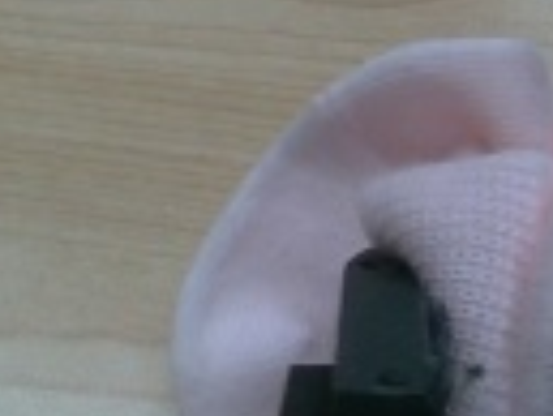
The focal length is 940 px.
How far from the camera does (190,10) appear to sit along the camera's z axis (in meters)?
0.15

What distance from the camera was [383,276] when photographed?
89 millimetres

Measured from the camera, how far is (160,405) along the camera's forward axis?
0.361ft

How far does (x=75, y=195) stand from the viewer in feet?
0.44

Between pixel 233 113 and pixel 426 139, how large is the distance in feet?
0.16

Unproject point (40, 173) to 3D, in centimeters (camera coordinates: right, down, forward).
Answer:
(-3.2, -0.5, 13.7)

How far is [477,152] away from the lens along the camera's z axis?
3.69 inches

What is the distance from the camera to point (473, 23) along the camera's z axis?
0.464ft

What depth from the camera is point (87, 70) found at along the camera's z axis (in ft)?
0.48

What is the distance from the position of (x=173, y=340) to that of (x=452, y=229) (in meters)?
0.04

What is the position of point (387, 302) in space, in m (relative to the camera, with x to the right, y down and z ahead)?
(0.010, 0.009, 0.085)

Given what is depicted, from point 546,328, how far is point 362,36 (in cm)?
7.3

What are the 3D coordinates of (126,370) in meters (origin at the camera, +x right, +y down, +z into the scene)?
(-0.018, 0.020, 0.119)

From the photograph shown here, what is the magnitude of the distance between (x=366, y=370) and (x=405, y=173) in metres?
0.03

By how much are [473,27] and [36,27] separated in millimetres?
67

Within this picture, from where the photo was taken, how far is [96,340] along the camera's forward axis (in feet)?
0.40

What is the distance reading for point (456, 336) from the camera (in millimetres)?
83

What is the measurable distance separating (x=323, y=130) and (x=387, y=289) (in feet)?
0.07
